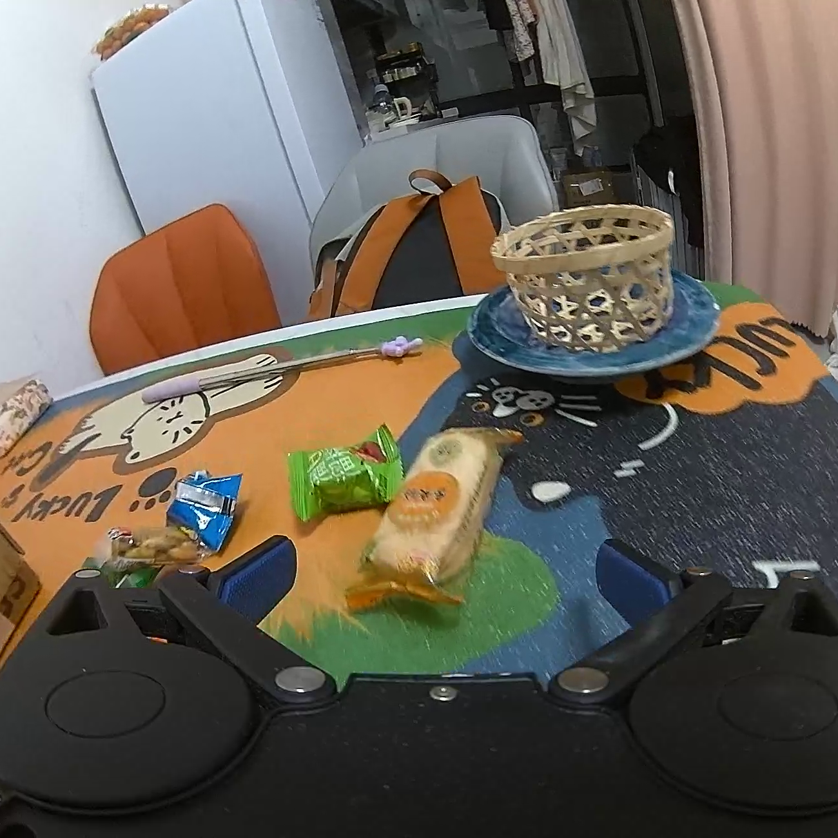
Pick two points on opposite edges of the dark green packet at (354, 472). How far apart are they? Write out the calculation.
True size ≈ 6.0 cm
Edges: (290, 493), (400, 459)
Size in the image = √((400 - 290)² + (493 - 459)²) = 115 px
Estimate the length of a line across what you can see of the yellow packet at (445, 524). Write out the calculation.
True size ≈ 4.0 cm
Edges: (389, 504), (479, 537)
Size in the image = √((479 - 389)² + (537 - 504)²) = 96 px
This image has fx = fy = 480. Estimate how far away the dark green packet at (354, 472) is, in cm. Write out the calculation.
Depth = focal length × true size / size in the image = 480 × 6.0 / 115 = 25.0 cm
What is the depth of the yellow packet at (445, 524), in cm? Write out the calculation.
Depth = focal length × true size / size in the image = 480 × 4.0 / 96 = 20.0 cm
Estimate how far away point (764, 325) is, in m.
0.284
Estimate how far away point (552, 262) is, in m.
0.232
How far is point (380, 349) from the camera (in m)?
0.367
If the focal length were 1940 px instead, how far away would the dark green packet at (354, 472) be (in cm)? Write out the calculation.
Depth = focal length × true size / size in the image = 1940 × 6.0 / 115 = 101.2 cm
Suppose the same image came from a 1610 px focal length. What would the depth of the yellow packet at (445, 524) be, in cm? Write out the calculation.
Depth = focal length × true size / size in the image = 1610 × 4.0 / 96 = 67.1 cm
